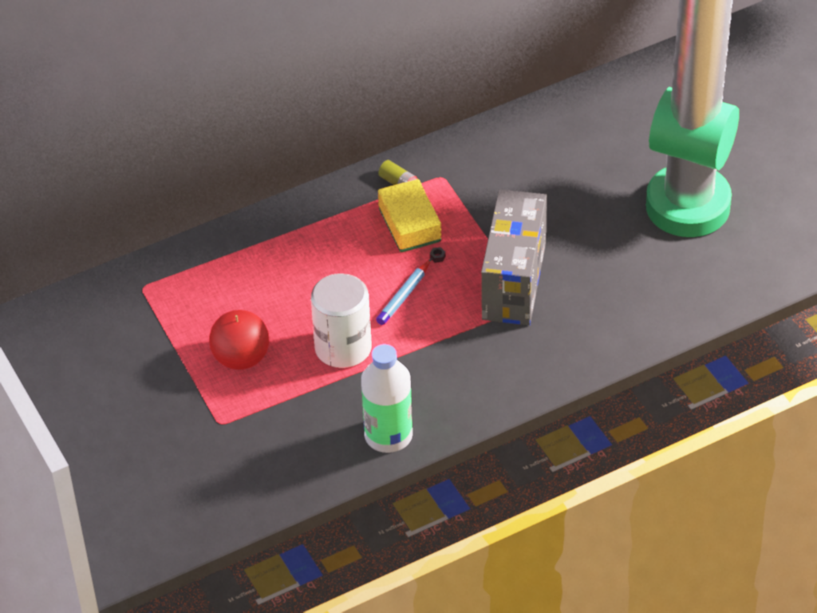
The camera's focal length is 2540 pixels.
The real-world distance between the box @ (514, 257) and the nut @ (437, 251) is approximately 17 cm.
In camera coordinates, the box @ (514, 257) has a depth of 333 cm.
A straight line from the marker @ (402, 294) to the surface at (546, 212) would be 26 cm long.
The surface at (509, 267) sits 332 cm from the camera.
Measured from the camera, the nut @ (437, 251) is 347 cm away.
